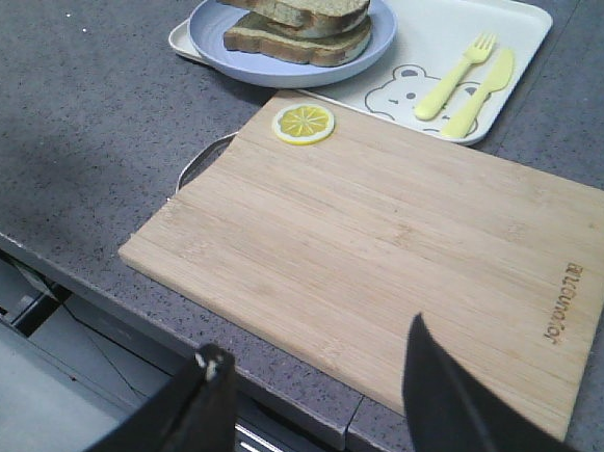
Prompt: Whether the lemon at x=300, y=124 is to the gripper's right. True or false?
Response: False.

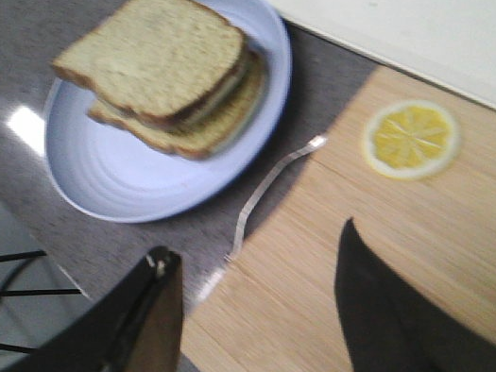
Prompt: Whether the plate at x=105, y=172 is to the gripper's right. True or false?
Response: False.

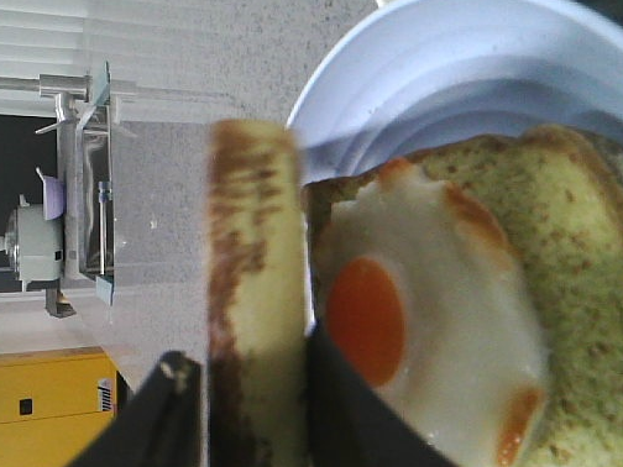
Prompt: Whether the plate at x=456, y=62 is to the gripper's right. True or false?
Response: True.

